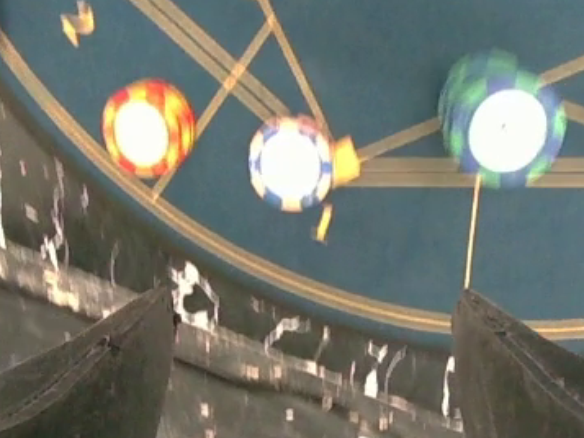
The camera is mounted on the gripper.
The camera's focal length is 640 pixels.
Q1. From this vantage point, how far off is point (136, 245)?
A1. 353 millimeters.

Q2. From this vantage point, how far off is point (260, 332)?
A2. 357 millimeters.

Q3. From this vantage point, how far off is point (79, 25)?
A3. 308 millimeters.

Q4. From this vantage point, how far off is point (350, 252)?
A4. 319 millimeters.

